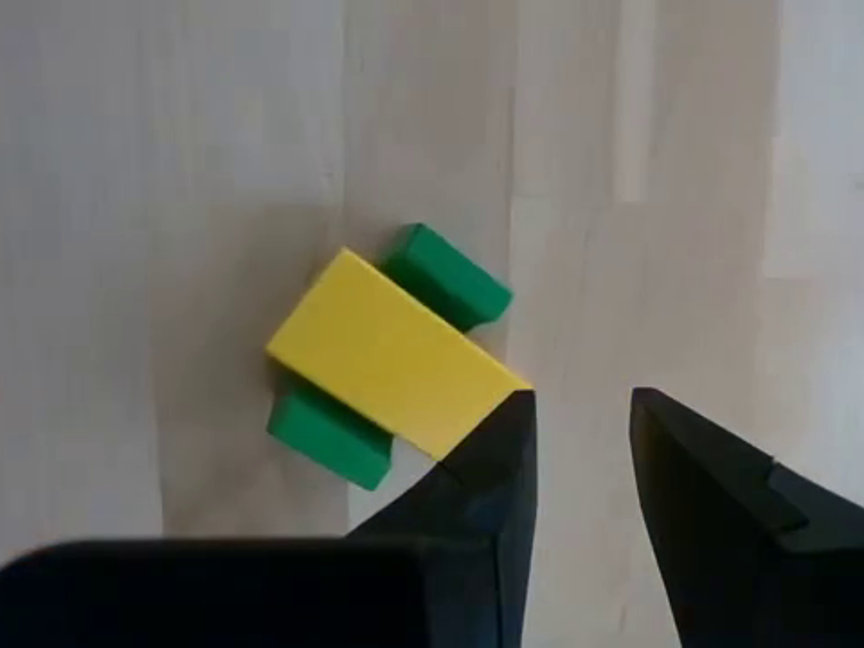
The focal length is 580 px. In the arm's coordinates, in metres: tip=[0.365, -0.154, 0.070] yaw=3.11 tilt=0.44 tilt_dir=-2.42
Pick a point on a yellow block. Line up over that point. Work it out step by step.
Yellow block: pixel (364, 341)
Spot straight below the gripper: (474, 372)
Offset right in the picture ≈ -0.034 m
Offset up in the picture ≈ 0.013 m
Picture right, in the arm's axes = (cos(yaw), sin(yaw)) = (cos(3.11), sin(3.11)) = (-1.000, 0.032)
Picture up, in the arm's axes = (-sin(yaw), cos(yaw)) = (-0.032, -1.000)
Move = offset right × picture right + offset up × picture up = -0.034 × (-1.000, 0.032) + 0.013 × (-0.032, -1.000) = (0.034, -0.014) m
Goal = tip + move = (0.365, -0.154) + (0.034, -0.014) = (0.399, -0.168) m
Length of the move = √(0.034² + (-0.014)²) = 0.037 m
Lined up already (within 0.02 m)? 0.037 ≥ 0.02, so no
